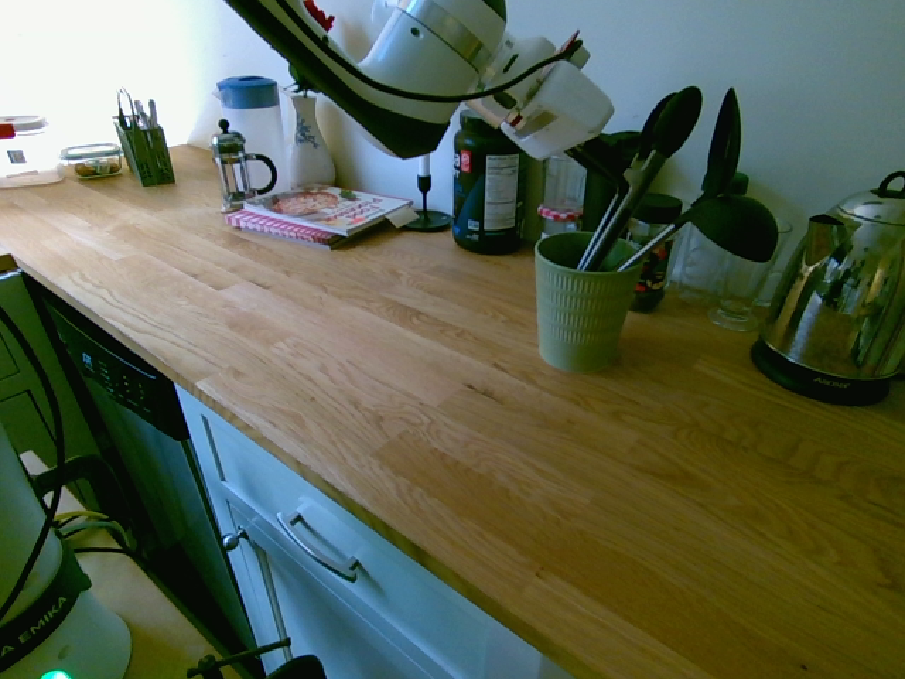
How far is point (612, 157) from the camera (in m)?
0.630
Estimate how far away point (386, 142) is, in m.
0.512
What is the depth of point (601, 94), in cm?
53.3
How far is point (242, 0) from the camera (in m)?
0.390
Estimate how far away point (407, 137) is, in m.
0.509
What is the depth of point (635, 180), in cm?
64.7
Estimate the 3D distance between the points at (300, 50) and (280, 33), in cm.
1.9
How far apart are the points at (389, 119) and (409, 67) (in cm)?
4.7
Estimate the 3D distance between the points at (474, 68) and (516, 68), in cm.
6.1
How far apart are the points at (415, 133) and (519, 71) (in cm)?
12.4
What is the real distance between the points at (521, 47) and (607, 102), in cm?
10.8
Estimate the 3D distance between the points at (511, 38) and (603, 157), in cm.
16.1
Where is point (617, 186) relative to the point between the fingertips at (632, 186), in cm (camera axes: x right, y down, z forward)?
-1.9, 0.0, 0.0
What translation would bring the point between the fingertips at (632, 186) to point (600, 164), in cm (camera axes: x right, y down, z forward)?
-4.6, -1.6, -2.8
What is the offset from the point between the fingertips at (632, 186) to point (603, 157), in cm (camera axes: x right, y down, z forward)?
-4.3, -2.4, -2.9
